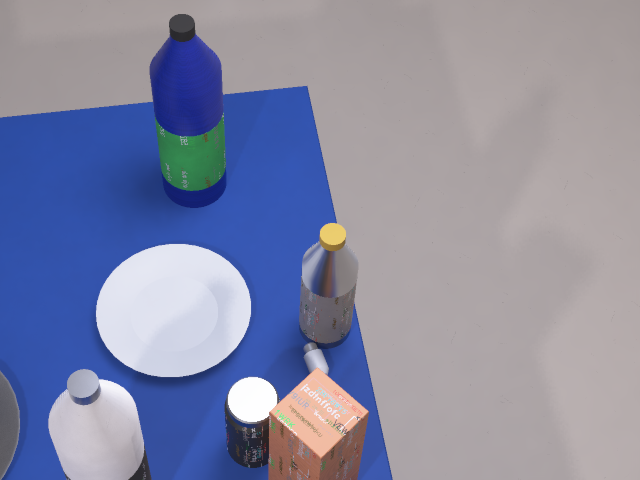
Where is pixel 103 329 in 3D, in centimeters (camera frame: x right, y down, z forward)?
(-27.2, 11.2, 145.8)

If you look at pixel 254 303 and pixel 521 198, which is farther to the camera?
pixel 521 198

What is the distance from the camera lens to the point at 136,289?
1504mm

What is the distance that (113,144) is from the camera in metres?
1.642

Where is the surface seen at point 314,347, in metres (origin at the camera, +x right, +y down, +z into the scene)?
(-0.007, 0.134, 1.452)

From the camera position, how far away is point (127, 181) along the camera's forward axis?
160.7cm

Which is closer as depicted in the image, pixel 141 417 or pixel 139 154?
pixel 141 417

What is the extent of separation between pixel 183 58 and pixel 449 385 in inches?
42.23

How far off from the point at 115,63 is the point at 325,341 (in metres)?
1.389

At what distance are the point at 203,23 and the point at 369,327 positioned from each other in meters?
0.891

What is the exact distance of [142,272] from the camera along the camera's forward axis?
151.4cm

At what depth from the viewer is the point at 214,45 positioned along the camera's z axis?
106.04 inches

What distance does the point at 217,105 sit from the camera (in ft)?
4.733

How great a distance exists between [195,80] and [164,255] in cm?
25.9

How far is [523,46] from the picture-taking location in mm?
2731

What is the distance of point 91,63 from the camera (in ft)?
8.686
